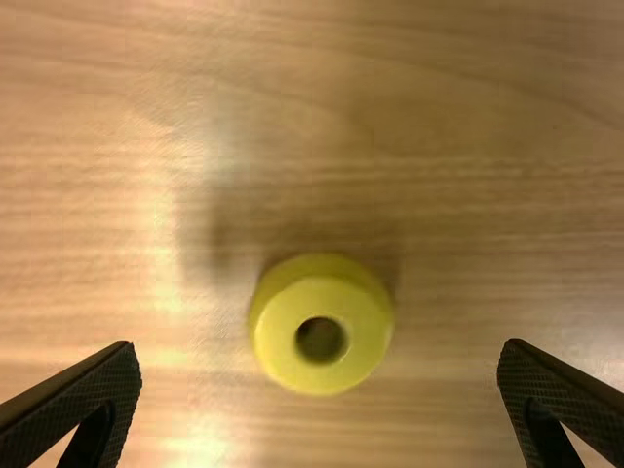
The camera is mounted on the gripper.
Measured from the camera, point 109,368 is 0.07 m away.
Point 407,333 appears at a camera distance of 0.14 m.
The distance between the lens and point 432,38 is 0.11 m.
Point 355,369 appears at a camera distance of 0.12 m.
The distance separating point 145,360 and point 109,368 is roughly 0.08 m.
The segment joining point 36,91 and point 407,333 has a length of 0.15 m.
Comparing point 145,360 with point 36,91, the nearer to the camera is point 36,91.
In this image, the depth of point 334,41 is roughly 0.11 m.
